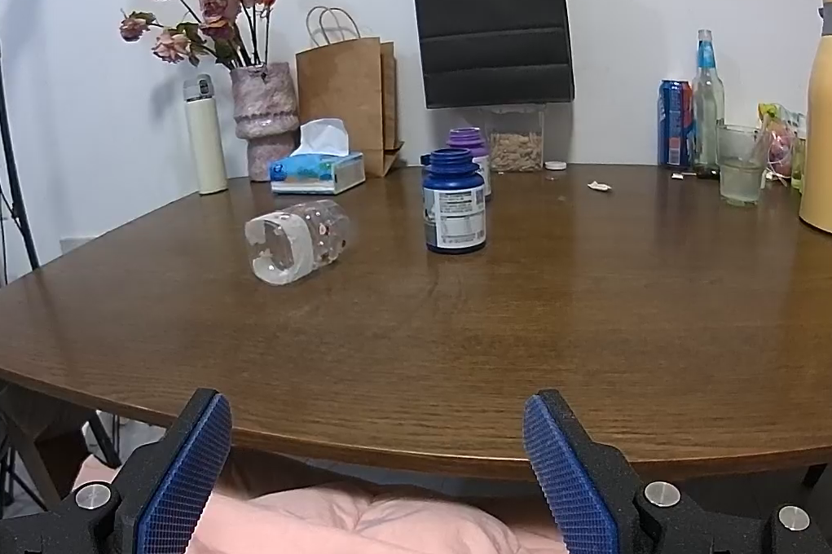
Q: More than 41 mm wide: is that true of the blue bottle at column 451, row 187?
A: yes
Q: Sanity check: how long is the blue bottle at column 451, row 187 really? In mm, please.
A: 103
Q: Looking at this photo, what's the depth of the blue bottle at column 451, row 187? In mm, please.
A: 471
